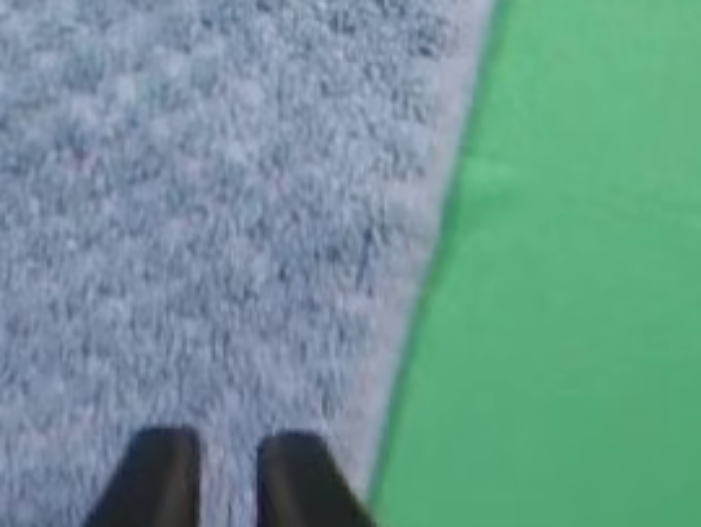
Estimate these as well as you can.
Need depth of the point at 120,320 from the camera. Use a full sentence.
=> The depth of the point at 120,320 is 19.4 centimeters.
Looking at this photo, what's the depth of the point at 331,305? Use a full sentence.
=> The point at 331,305 appears at a camera distance of 19.8 centimeters.
Camera-to-point at 16,377 range? Use a full sentence.
=> The depth of the point at 16,377 is 19.3 centimeters.
So how far away from us is the point at 380,318 in this picture? Use a full sentence.
=> The point at 380,318 has a depth from the camera of 19.9 centimeters.
